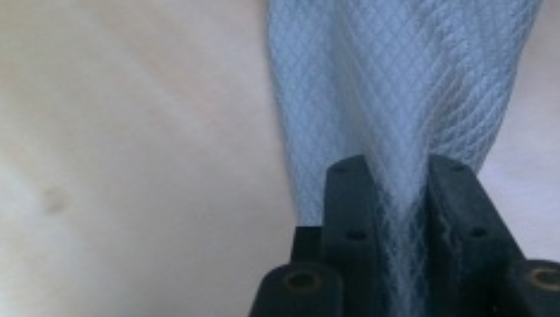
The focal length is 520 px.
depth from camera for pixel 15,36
139 mm.

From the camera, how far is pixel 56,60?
137 mm.

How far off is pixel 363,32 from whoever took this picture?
91 mm.

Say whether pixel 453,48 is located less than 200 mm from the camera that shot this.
Yes.

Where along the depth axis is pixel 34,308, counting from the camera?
132 mm.

